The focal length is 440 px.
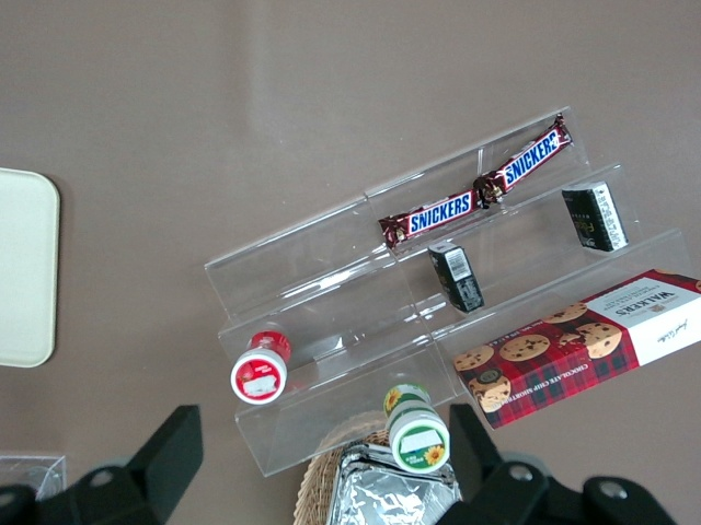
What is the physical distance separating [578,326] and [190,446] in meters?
0.364

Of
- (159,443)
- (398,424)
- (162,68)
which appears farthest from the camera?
(162,68)

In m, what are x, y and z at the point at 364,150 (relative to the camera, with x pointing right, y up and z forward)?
(0.009, 0.143, 0.568)

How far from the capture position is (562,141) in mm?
528

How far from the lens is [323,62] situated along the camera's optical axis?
55.0 centimetres

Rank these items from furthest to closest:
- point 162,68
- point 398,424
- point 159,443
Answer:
point 162,68
point 398,424
point 159,443

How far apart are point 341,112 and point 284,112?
0.073 meters

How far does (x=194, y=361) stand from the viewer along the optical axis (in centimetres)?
59.0

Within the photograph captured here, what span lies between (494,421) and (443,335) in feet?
0.321

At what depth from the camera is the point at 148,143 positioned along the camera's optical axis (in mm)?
551

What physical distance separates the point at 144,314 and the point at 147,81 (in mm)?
297

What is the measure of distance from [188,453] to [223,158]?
48.2 centimetres

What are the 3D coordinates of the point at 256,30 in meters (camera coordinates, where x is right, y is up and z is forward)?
(-0.124, 0.284, 0.541)

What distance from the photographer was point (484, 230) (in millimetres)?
594

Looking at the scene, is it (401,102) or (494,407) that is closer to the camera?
(494,407)

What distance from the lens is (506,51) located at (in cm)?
56.3

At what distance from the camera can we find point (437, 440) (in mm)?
338

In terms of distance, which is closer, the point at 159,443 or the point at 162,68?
the point at 159,443

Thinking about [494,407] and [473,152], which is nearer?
[494,407]

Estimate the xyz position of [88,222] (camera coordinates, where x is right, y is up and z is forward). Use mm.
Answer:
(-343, 47, 559)

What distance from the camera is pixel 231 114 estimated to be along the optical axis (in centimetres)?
55.3

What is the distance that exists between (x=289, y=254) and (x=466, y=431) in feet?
1.555

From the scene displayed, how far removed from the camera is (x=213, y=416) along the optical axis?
601 mm
